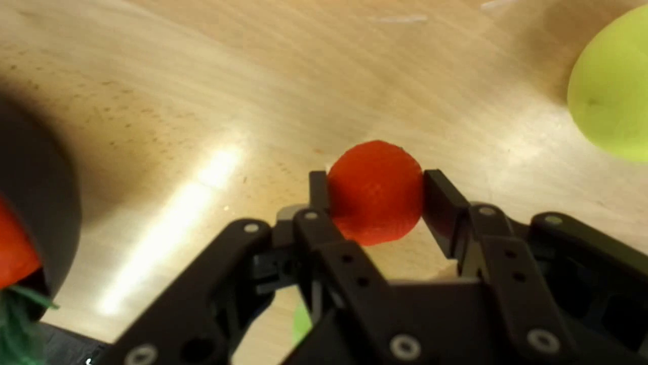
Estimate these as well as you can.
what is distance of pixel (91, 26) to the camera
185 millimetres.
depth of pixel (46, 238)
198 millimetres.
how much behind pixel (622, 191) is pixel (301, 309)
76 millimetres.
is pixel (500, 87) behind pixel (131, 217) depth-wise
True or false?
False.
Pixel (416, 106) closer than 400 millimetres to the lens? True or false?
True.
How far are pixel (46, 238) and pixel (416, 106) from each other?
205 millimetres.
